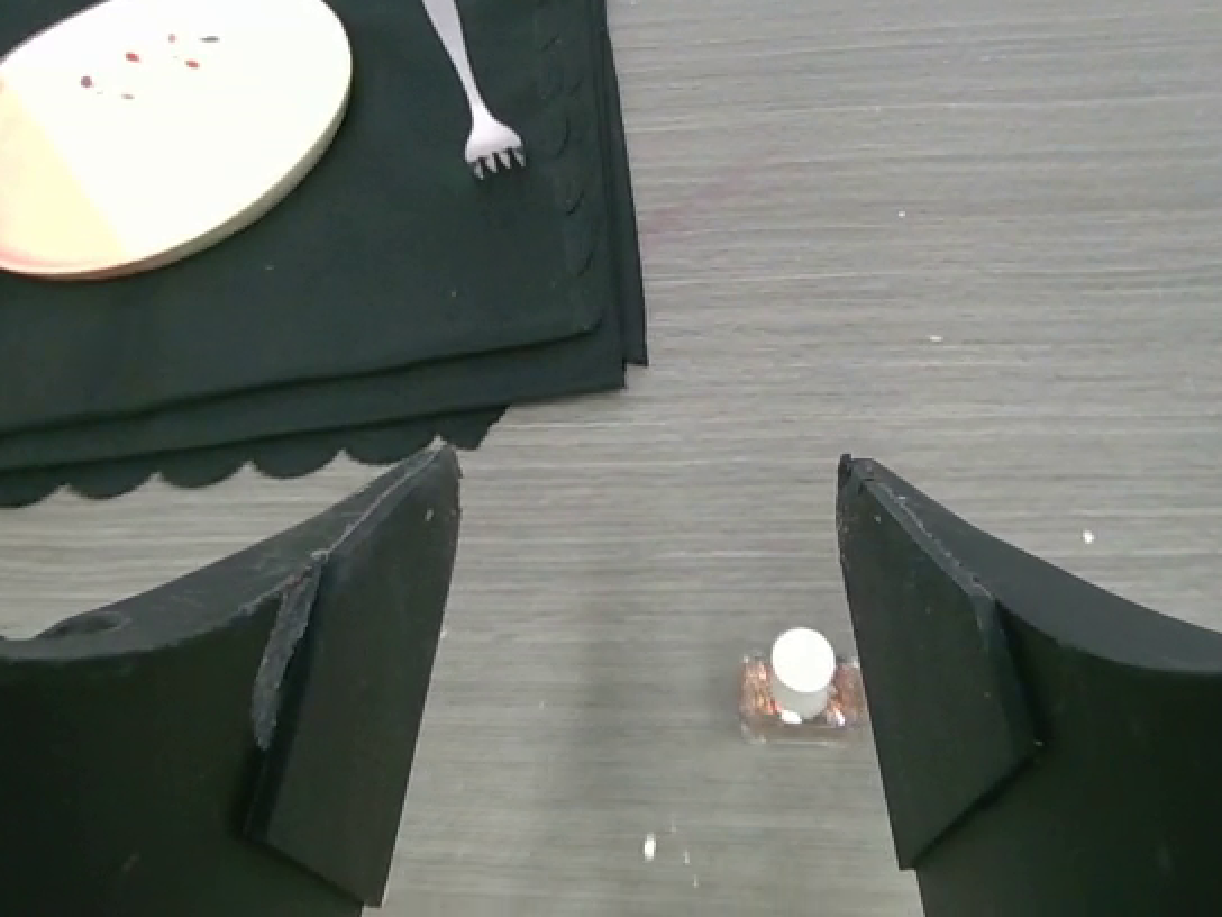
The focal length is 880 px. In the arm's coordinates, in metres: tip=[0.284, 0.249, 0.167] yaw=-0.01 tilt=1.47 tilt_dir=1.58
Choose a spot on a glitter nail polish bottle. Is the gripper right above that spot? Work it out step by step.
Glitter nail polish bottle: at (803, 693)
Spot straight below the gripper: (717, 704)
Error right in the picture ≈ 0.026 m
Error up in the picture ≈ -0.013 m
Picture right, in the arm's axes = (cos(yaw), sin(yaw)) = (cos(-0.01), sin(-0.01)) = (1.000, -0.010)
Picture up, in the arm's axes = (-sin(yaw), cos(yaw)) = (0.010, 1.000)
Move = error right × picture right + error up × picture up = 0.026 × (1.000, -0.010) + (-0.013) × (0.010, 1.000) = (0.026, -0.013) m
Target = tip + move = (0.284, 0.249) + (0.026, -0.013) = (0.310, 0.236) m
Length of the move = √(0.026² + (-0.013)²) = 0.029 m
Lined up (within 0.02 m)? 0.029 ≥ 0.02, so no
